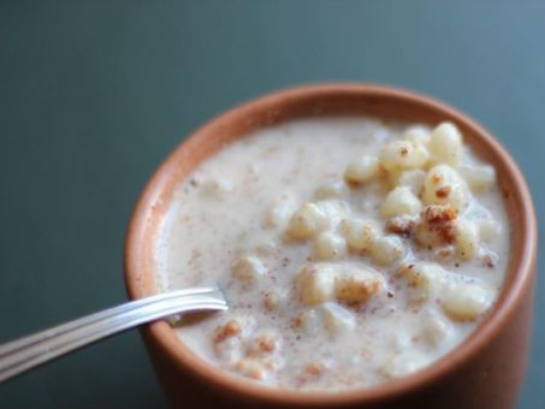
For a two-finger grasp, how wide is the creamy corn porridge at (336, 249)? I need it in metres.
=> ~0.079 m
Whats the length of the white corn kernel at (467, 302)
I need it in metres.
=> ~0.011 m
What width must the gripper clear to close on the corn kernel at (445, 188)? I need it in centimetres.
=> ~0.8 cm
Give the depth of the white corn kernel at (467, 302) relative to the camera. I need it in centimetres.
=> ~29.0 cm
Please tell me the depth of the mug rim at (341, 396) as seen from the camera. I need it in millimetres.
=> ~271 mm
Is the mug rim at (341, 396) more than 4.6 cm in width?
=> Yes
